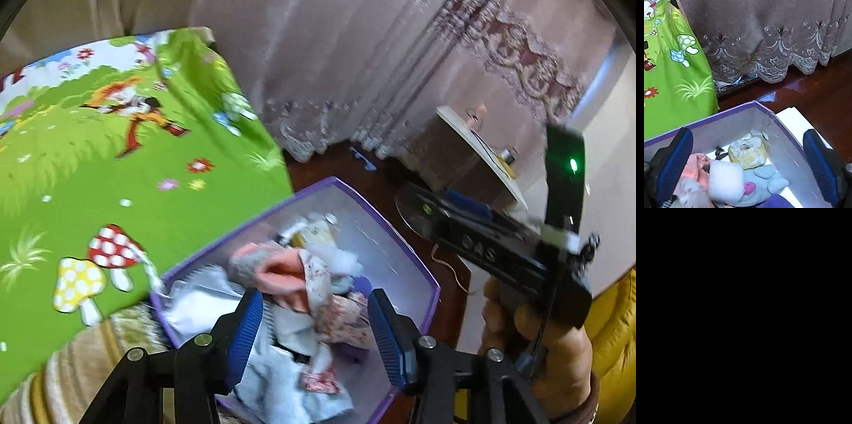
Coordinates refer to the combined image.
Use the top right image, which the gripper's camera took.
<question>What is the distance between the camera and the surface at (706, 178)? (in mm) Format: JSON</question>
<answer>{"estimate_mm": 254}</answer>
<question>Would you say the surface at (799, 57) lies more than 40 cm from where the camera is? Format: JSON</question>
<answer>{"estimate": true}</answer>
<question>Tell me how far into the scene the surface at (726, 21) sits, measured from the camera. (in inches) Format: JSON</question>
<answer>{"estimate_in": 27.1}</answer>
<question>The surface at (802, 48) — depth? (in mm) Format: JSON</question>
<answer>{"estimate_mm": 968}</answer>
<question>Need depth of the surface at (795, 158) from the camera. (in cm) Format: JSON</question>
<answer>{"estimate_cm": 27.1}</answer>
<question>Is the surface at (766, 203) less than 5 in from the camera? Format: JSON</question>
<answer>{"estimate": false}</answer>
